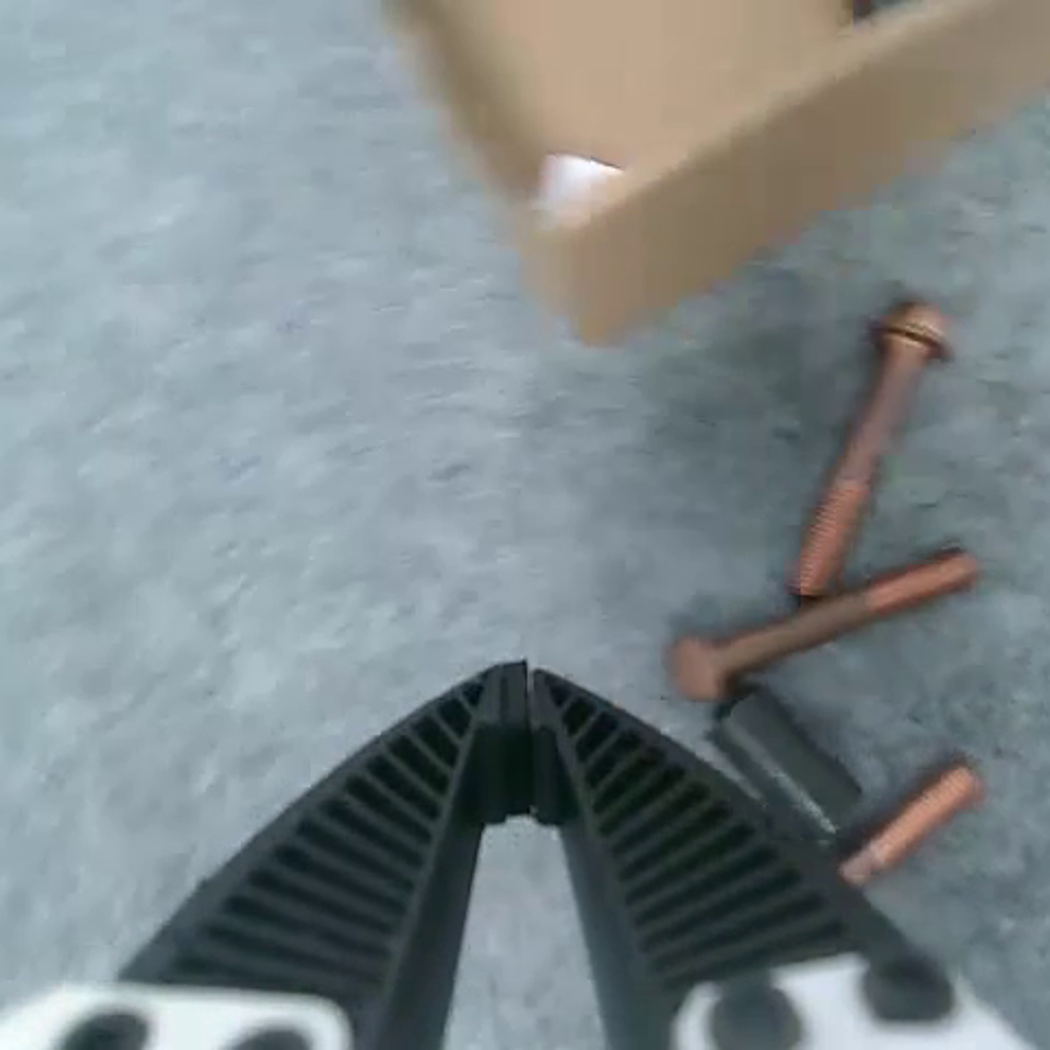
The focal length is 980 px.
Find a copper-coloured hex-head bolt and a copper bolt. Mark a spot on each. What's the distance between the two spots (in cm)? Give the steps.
Copper-coloured hex-head bolt: pixel (913, 340), depth ≈ 23.6 cm
Copper bolt: pixel (957, 788), depth ≈ 22.2 cm
Offset in the image plane ≈ 10.3 cm
Depth offset = 23.6 - 22.2 = 1.4 cm
Straight-line distance = √(offset in the image plane² + depth offset²) = √(10.3² + 1.4²) = 10.4 cm
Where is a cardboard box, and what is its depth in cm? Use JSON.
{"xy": [749, 114], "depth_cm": 19.6}
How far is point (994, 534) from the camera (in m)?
0.238
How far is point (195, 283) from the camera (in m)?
0.281
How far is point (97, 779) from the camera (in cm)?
25.5
